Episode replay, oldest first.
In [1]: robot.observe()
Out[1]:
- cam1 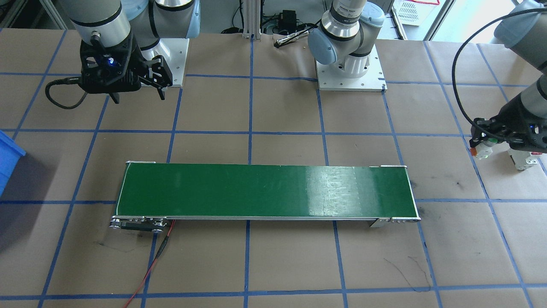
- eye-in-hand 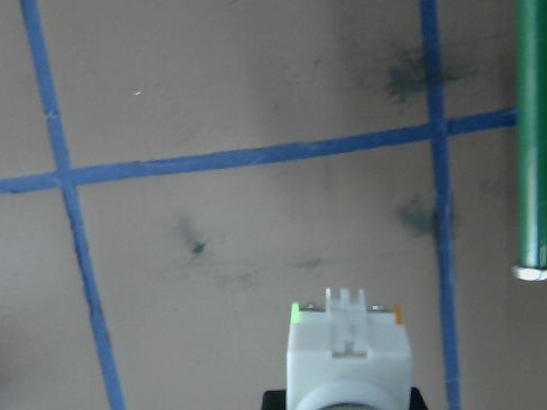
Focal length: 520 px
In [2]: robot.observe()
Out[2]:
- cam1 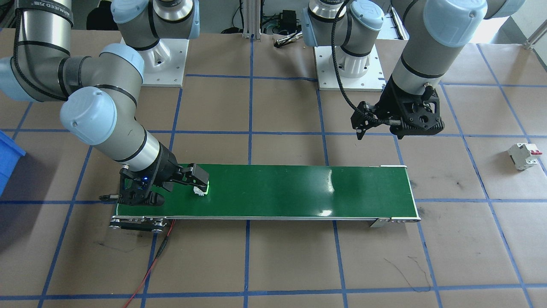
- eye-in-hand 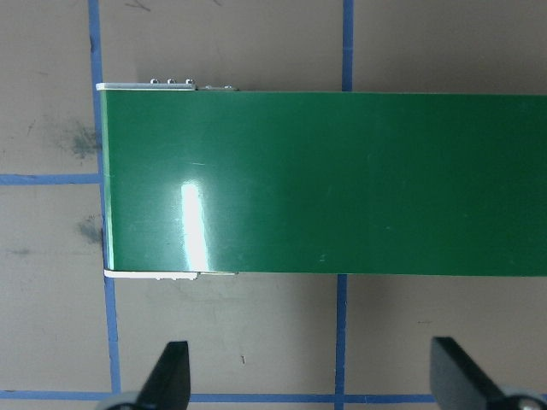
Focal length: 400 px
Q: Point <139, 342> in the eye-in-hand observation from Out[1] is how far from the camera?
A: About 372 millimetres
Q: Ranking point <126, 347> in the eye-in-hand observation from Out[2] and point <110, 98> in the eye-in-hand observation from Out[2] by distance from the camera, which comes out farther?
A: Point <126, 347> in the eye-in-hand observation from Out[2]
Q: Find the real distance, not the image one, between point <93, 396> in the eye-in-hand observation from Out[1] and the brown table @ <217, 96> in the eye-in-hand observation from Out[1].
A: About 235 millimetres
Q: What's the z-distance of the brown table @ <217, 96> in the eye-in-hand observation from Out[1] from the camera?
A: About 336 millimetres
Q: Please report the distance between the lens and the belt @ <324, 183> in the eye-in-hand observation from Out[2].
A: About 326 millimetres
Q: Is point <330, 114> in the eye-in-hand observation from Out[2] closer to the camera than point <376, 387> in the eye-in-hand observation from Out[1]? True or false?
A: False
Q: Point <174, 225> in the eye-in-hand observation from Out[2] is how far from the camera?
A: About 331 millimetres
